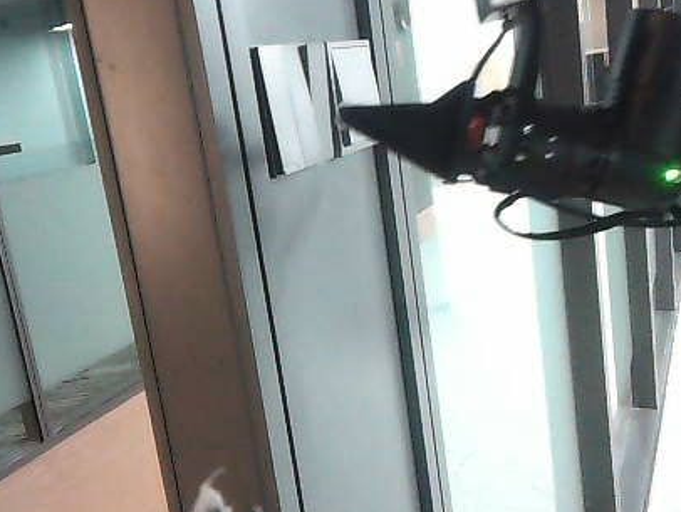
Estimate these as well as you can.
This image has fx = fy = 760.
depth gap the spot at x=25, y=385 vs the spot at x=255, y=393 ... 2.72 meters
the spot at x=111, y=323 observed depth ... 3.67 meters
the spot at x=42, y=81 depth value ... 3.34 meters
